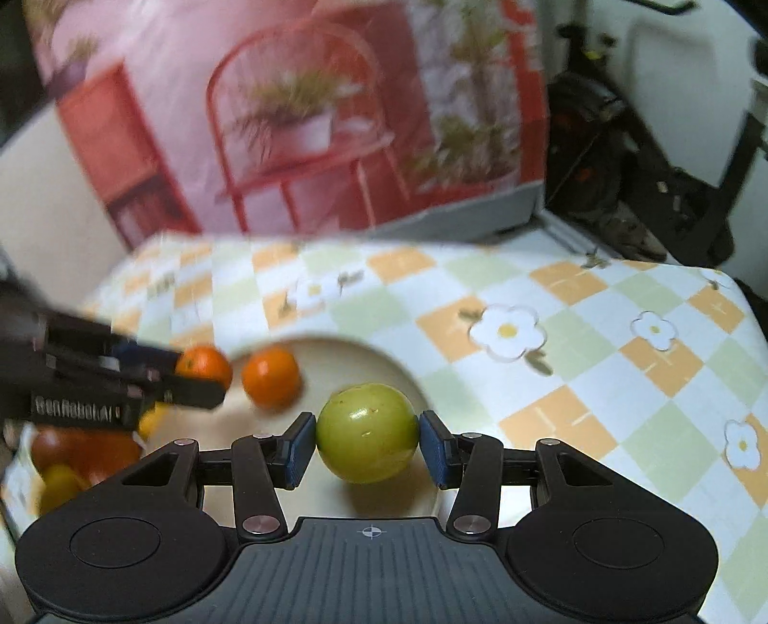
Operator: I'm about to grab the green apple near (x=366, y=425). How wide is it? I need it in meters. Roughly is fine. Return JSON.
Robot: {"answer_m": 0.04}
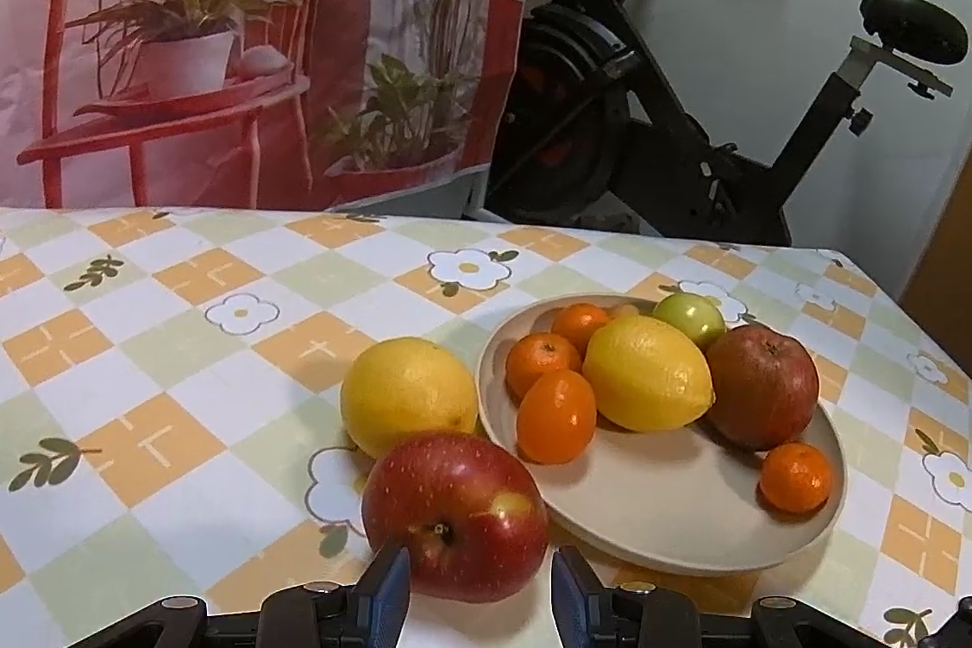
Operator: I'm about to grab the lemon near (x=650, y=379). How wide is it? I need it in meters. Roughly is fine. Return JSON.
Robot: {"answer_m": 0.05}
